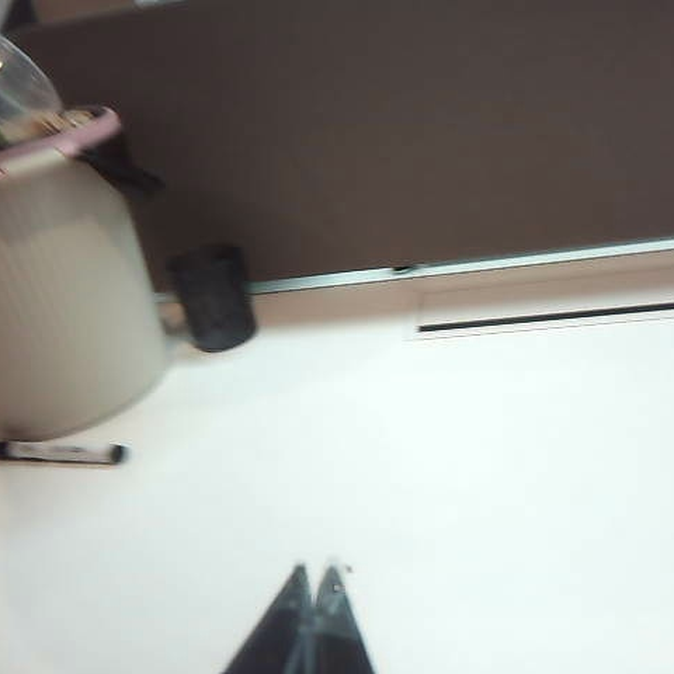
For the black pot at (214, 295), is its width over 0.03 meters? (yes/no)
Yes

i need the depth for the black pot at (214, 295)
67.2 centimeters

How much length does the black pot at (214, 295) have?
11.7 centimeters

